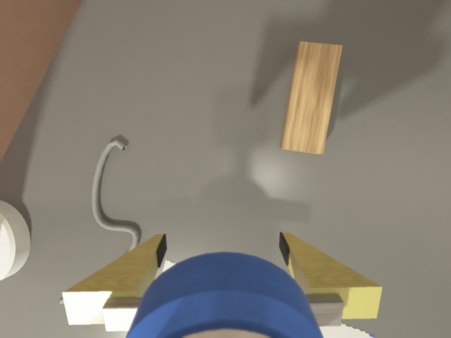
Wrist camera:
Operator: How far from the camera would you say the block at [311, 97] is?
Robot: 0.205 m
Operator: Please estimate the fingertips' distance from point [231, 159].
Robot: 0.102 m
Operator: Does aligning the hand with the block at [311, 97] involve moving right? (Y/N)
Robot: Y
Operator: Give the distance from the end effector fingertips to point [34, 105].
Robot: 0.255 m
